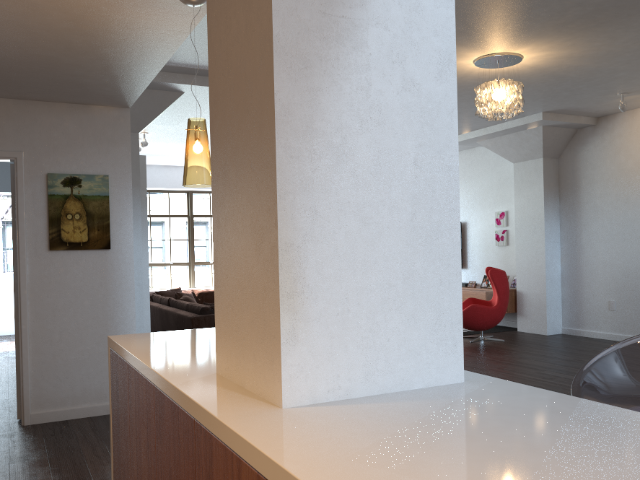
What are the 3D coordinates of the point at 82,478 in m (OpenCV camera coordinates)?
(-1.37, 1.38, 3.71)

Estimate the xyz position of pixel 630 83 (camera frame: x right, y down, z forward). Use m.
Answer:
(3.32, -1.67, 6.78)

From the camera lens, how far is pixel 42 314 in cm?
504

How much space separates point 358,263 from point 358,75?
0.53 m

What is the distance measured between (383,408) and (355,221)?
1.68 feet

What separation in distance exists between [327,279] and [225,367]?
1.95ft

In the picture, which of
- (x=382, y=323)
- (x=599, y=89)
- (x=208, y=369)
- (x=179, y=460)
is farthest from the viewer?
(x=599, y=89)

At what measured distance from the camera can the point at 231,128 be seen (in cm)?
202

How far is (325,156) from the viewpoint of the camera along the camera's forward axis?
5.75 ft

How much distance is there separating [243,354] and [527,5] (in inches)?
146

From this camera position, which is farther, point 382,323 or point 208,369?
point 208,369

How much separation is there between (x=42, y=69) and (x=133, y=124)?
2.33 meters

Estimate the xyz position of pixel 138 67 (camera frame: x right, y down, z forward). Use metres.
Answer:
(-1.18, -1.12, 4.23)

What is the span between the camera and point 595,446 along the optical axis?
1274 mm

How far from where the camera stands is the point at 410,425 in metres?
1.47

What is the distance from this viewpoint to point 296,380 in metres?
1.70

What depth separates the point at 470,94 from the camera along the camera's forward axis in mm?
7128

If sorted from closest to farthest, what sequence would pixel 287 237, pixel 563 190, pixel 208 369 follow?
pixel 287 237 → pixel 208 369 → pixel 563 190

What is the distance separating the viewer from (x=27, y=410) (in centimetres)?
496

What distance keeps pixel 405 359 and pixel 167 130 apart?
7.61 metres

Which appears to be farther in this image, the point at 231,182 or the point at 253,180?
the point at 231,182

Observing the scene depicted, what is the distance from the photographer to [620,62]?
6000 millimetres

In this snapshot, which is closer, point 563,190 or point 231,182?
point 231,182
